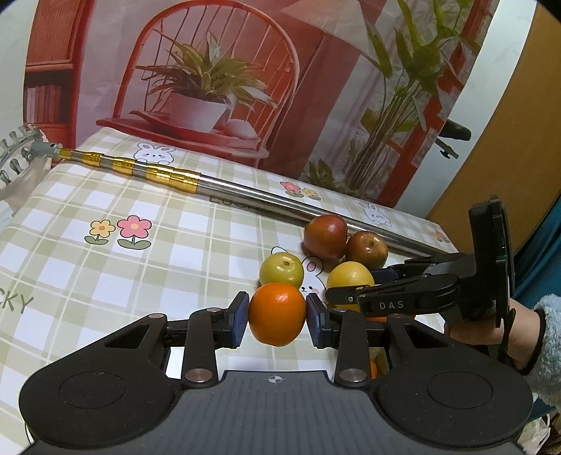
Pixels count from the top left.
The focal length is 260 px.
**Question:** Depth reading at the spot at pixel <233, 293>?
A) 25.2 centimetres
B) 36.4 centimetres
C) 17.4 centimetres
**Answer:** A)

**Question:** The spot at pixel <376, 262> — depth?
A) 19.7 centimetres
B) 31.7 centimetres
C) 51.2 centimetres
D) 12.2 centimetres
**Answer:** B)

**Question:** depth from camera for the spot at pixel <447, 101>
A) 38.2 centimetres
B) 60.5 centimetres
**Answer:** B)

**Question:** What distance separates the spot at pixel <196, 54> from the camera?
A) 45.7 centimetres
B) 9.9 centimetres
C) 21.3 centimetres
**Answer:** A)

